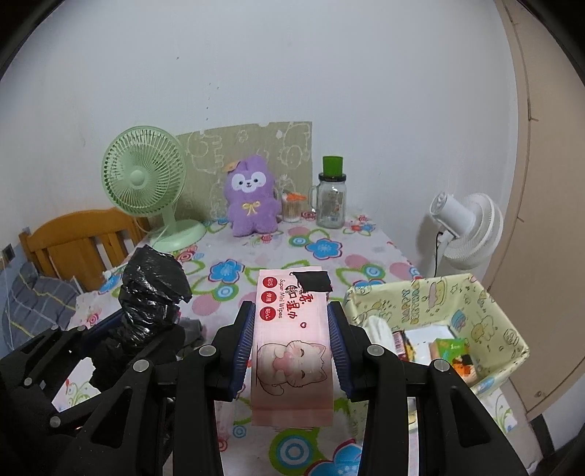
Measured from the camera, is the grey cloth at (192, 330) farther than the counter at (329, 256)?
No
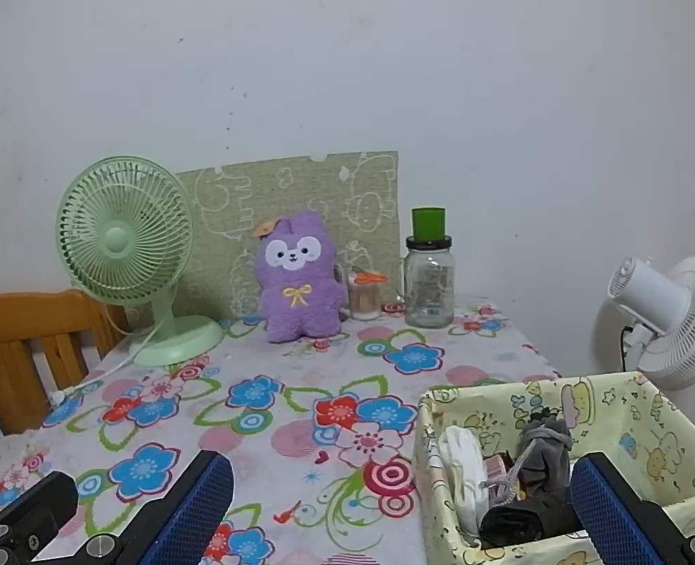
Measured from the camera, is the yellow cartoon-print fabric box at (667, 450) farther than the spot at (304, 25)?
No
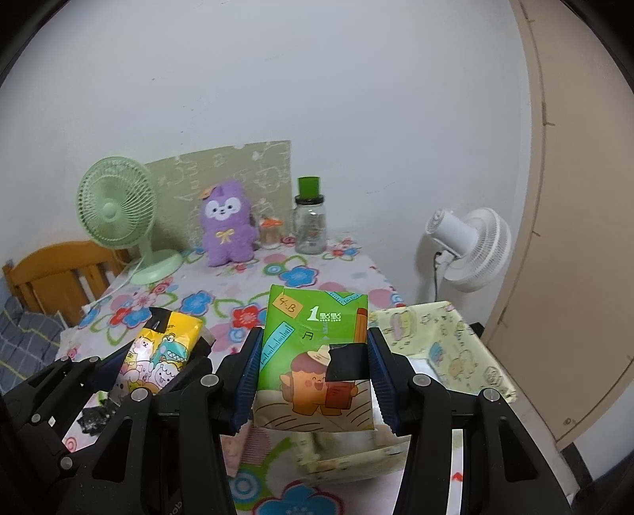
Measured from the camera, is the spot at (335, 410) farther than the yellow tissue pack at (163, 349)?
No
